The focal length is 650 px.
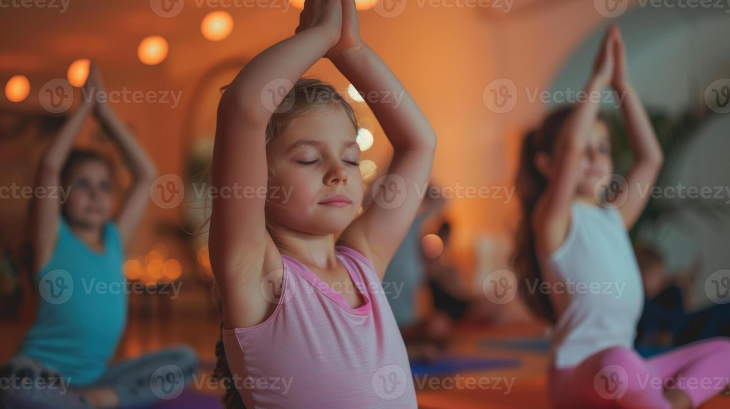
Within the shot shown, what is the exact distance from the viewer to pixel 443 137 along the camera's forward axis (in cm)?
358

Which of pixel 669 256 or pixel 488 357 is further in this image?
pixel 669 256

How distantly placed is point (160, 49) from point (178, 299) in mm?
1371

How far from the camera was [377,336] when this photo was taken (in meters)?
0.75

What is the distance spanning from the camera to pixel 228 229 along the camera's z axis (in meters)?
0.66

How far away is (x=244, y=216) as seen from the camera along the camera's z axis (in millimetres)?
652

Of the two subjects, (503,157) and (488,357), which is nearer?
(488,357)

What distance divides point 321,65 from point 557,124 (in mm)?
993

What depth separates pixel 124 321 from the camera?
1.90m

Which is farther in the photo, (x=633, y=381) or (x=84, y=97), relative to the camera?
(x=84, y=97)

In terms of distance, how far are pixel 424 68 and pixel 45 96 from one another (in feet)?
6.56

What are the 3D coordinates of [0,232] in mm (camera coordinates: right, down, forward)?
(-1819, 141, 3242)

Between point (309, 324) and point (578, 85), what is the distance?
3028 mm

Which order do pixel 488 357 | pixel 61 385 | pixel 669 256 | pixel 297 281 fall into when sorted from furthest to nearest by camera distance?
pixel 669 256
pixel 488 357
pixel 61 385
pixel 297 281

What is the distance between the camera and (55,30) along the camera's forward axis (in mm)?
3295

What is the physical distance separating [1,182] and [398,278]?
2.11 metres

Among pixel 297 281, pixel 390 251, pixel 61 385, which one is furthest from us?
pixel 61 385

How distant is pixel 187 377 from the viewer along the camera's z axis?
1.93m

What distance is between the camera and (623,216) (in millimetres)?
1755

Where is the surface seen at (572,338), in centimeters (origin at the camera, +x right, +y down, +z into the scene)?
(48, 31, 152)

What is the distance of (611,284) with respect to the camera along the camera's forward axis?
153cm

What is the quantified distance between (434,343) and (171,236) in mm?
1570

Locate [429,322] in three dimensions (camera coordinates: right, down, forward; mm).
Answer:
(290, 534, 2930)
